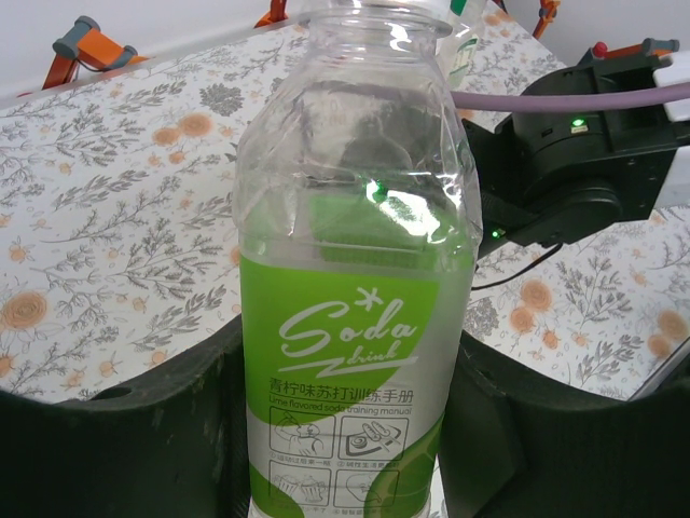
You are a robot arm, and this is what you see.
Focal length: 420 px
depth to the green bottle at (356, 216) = 8.0 cm
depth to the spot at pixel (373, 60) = 9.6 cm
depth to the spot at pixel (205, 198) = 50.8 cm
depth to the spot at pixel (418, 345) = 8.8 cm
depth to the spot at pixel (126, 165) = 51.2 cm
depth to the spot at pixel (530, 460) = 5.7 cm
